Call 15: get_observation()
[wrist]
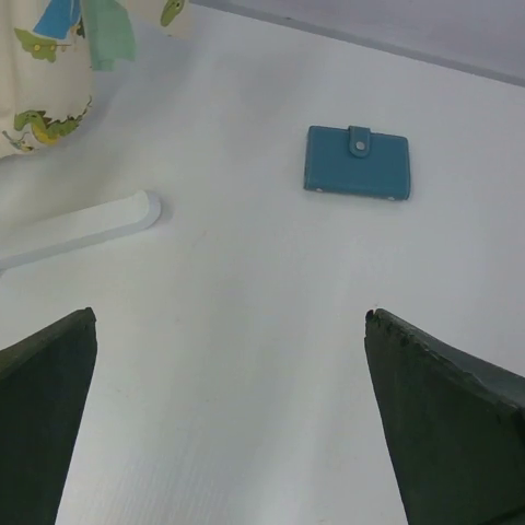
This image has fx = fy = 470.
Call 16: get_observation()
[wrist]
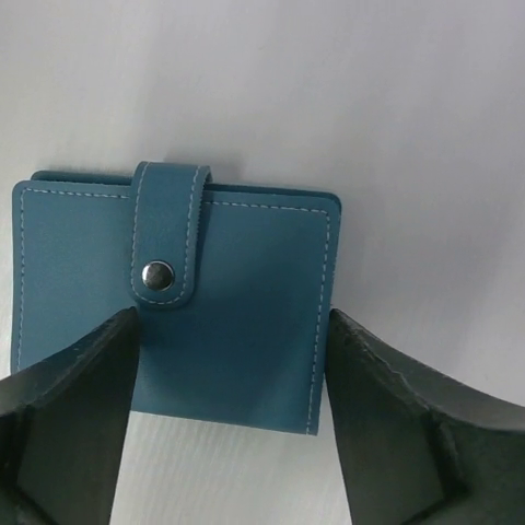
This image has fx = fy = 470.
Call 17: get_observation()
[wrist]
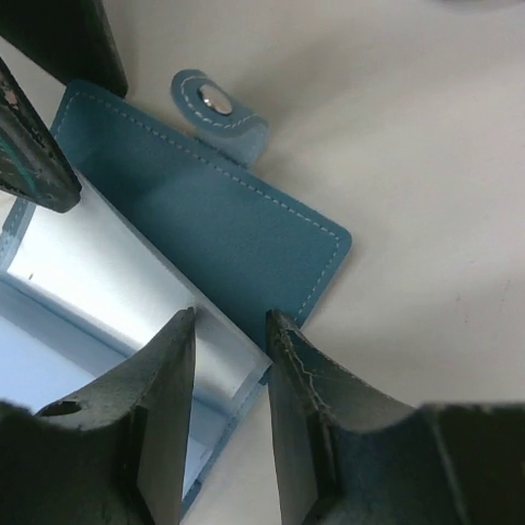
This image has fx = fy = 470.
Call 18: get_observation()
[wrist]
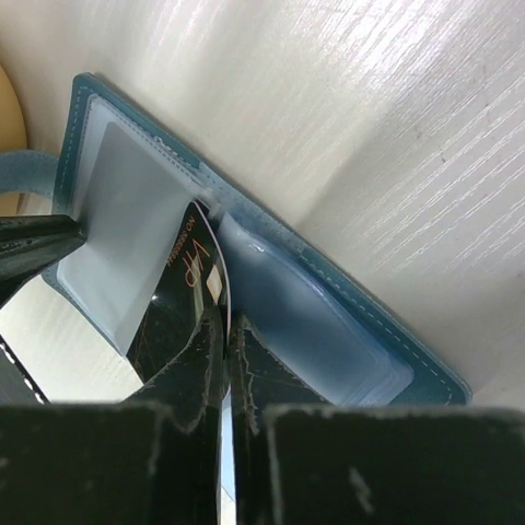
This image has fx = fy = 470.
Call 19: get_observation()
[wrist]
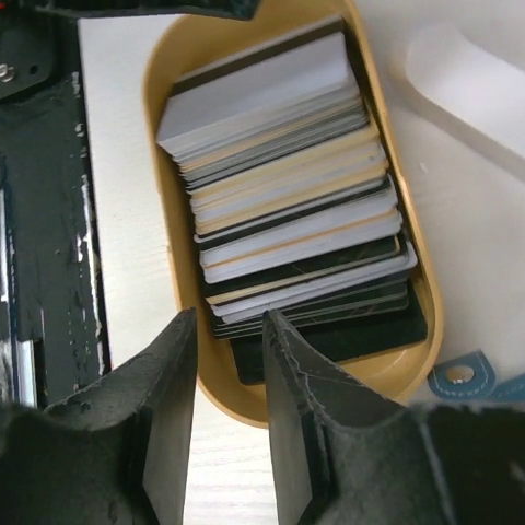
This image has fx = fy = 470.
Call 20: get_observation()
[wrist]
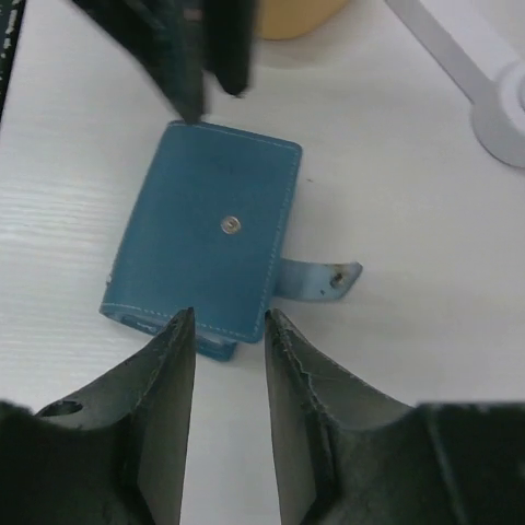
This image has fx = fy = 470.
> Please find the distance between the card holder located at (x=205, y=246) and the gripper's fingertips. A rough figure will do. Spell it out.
Eight centimetres.
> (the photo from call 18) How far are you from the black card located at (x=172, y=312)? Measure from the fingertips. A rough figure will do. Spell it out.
Three centimetres.
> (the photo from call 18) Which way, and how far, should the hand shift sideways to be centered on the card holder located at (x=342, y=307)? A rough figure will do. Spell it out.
Right: three centimetres.
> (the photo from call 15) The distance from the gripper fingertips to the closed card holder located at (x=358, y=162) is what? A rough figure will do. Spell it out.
Thirty-seven centimetres.
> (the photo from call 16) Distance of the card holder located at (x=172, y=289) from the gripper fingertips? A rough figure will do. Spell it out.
Two centimetres.
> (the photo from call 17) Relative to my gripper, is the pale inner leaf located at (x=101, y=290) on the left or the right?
Left.
